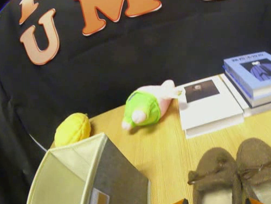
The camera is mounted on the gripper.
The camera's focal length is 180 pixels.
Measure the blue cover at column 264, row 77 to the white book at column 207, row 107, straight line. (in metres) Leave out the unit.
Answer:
0.176
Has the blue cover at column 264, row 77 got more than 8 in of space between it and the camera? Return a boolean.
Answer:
true
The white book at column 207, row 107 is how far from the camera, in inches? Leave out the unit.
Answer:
17.4
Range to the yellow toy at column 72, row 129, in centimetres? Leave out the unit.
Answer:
59.7
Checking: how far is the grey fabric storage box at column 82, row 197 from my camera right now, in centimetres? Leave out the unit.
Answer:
18.8
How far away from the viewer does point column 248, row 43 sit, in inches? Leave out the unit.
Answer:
24.9
